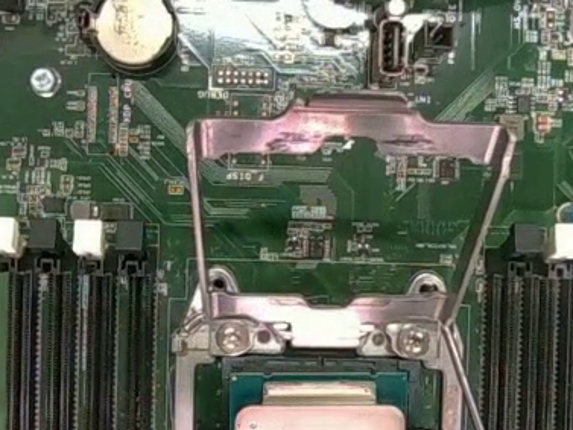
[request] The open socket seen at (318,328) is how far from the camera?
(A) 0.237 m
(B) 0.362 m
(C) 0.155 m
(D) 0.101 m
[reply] C
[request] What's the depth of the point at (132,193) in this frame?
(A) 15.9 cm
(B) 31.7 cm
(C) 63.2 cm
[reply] A
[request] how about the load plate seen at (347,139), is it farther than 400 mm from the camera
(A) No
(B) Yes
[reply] A
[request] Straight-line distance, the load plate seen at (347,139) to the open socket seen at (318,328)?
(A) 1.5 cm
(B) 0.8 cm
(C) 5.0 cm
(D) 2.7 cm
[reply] C
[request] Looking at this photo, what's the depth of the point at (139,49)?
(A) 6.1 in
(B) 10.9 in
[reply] A
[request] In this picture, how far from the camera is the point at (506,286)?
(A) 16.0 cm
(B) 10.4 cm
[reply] A
